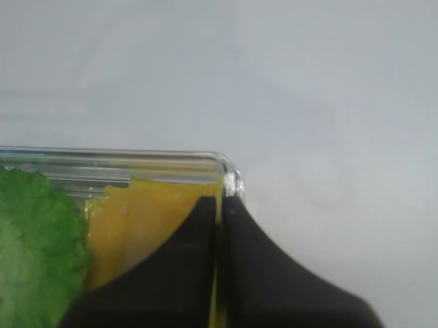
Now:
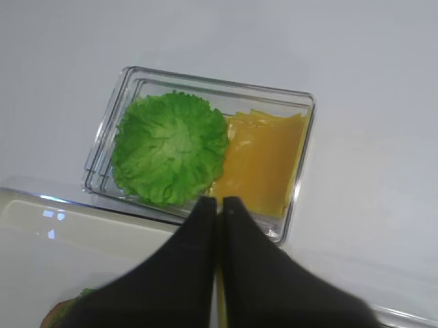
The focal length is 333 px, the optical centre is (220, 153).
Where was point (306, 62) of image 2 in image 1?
[220, 69]
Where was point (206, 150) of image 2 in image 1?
[53, 279]
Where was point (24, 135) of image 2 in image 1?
out of view
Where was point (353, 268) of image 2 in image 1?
out of view
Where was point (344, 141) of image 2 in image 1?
[308, 204]
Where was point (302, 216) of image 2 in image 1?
out of view
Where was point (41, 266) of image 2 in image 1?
out of view
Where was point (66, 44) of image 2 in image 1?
out of view
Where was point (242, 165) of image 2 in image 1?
hidden
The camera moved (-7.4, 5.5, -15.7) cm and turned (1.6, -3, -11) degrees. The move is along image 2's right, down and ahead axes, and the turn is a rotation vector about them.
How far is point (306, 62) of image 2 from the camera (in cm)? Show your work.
In image 1: (220, 69)
Lens distortion: small
Corrected for the turn = (220, 69) rotated by (-1.6, 3, 11) degrees = (252, 82)
Disparity in x = 252 − 306 = -54 px
Pixels from centre = 252 − 220 = 32 px
Depth = (focal length × move right − pixels from centre × move ahead) / disparity = (333 × (-7.4) − 32 × (-15.7)) / (-54) = (-2464.2 − (-502.4)) / (-54) = -1961.8 / (-54) = 36.3 cm
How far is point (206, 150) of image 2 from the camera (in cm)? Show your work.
In image 1: (53, 279)
Lens distortion: small
Corrected for the turn = (53, 279) rotated by (-1.6, 3, 11) degrees = (51, 254)
Disparity in x = 51 − 206 = -155 px
Pixels from centre = 51 − 220 = -169 px
Depth = (focal length × move right − pixels from centre × move ahead) / disparity = (333 × (-7.4) − (-169) × (-15.7)) / (-155) = (-2464.2 − 2653.3) / (-155) = -5117.5 / (-155) = 33.0 cm
